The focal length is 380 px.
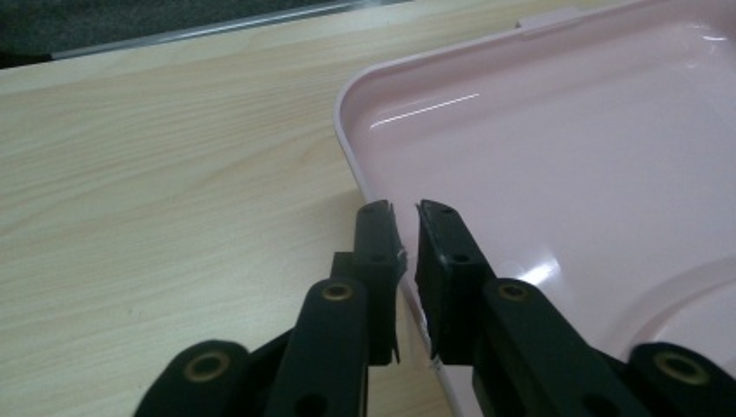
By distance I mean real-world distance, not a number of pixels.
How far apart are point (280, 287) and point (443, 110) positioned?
0.441 feet

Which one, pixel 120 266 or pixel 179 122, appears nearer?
pixel 120 266

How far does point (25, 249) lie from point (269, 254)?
0.139m

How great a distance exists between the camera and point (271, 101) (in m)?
0.257

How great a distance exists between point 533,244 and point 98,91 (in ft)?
0.927

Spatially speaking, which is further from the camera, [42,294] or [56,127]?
[56,127]

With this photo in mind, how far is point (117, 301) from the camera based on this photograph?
21.1cm

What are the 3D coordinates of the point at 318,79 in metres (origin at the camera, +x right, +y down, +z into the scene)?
(-0.035, -0.091, 0.265)

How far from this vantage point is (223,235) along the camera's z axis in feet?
0.744

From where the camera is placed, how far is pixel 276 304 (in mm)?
218

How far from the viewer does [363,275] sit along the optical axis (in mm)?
79

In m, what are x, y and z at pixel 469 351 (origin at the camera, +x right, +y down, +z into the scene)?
(0.022, 0.031, 0.082)

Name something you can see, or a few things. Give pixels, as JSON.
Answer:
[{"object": "lid", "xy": [556, 148]}]

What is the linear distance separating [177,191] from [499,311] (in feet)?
0.720

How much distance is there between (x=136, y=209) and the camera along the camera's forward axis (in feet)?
0.744

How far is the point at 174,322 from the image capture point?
0.689 feet

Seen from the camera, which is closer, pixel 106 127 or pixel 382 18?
pixel 106 127

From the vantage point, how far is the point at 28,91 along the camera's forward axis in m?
0.243
